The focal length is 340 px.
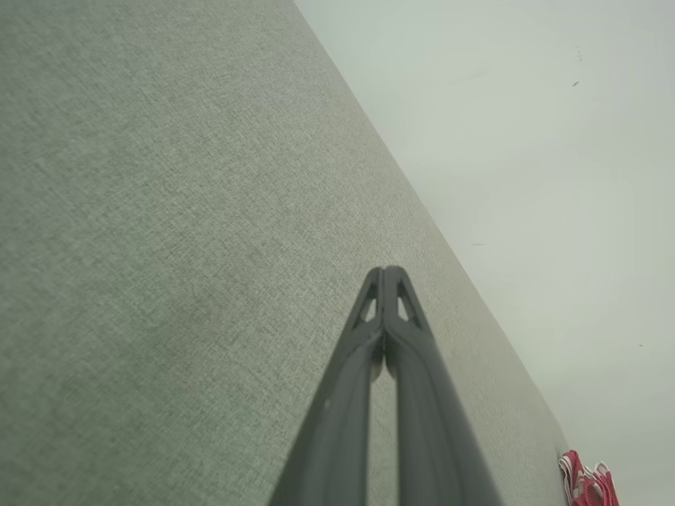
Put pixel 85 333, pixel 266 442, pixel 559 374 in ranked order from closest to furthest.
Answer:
pixel 85 333 < pixel 266 442 < pixel 559 374

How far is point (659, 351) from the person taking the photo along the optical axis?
0.597 metres

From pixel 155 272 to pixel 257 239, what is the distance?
0.063 m

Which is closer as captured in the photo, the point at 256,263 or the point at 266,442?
the point at 266,442

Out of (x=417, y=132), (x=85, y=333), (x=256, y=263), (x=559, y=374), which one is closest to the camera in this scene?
(x=85, y=333)

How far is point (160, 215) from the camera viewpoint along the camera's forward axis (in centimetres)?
17.1

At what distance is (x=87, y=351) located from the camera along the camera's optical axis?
0.128 metres

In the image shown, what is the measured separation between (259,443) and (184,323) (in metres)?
0.066

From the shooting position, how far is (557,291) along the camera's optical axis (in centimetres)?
60.6

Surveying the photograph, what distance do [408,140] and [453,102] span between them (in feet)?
0.291

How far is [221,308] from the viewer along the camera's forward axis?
0.574 ft

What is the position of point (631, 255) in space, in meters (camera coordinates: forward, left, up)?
(0.535, -0.520, -0.003)

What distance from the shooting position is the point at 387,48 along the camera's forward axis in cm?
51.0

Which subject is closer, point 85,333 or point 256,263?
point 85,333

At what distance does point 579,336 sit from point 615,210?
280mm

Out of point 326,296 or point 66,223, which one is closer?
point 66,223

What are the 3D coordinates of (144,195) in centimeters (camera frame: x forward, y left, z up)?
(16.9, 8.9, 2.7)

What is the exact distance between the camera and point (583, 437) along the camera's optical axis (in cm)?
74.7

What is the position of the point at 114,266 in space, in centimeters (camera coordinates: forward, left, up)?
(14.6, 8.9, -0.5)

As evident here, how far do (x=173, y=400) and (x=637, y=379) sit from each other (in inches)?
35.33

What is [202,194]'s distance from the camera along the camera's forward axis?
191mm

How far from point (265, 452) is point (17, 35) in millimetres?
211

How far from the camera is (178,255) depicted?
169 millimetres
